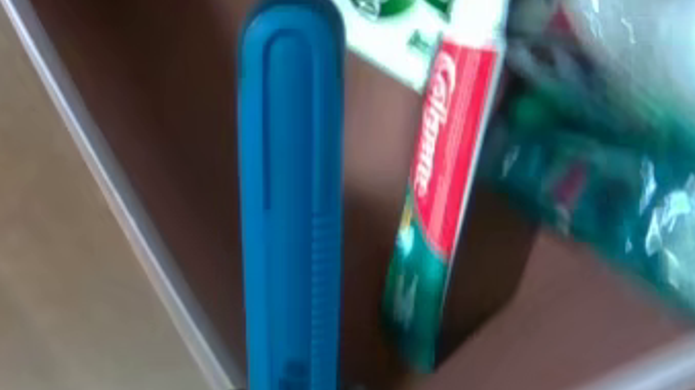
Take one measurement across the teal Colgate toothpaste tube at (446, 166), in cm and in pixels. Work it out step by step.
Real size ≈ 2.0 cm
Edges: (416, 159), (474, 173)
Size in pixels = √((474 - 416)² + (173 - 159)²) = 60 px
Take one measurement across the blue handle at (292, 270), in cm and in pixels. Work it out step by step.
Real size ≈ 1.0 cm
Edges: (244, 270), (339, 270)
Size in pixels = 339 - 244 = 95 px
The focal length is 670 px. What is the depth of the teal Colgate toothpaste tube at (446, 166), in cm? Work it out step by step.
Distance = focal length × real size / size in pixels = 670 × 2.0 / 60 = 22.3 cm
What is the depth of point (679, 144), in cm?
15.0
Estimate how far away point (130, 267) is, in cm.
28.5
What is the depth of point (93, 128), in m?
0.186
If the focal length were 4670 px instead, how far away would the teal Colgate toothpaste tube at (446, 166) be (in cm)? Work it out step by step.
Distance = focal length × real size / size in pixels = 4670 × 2.0 / 60 = 155.7 cm
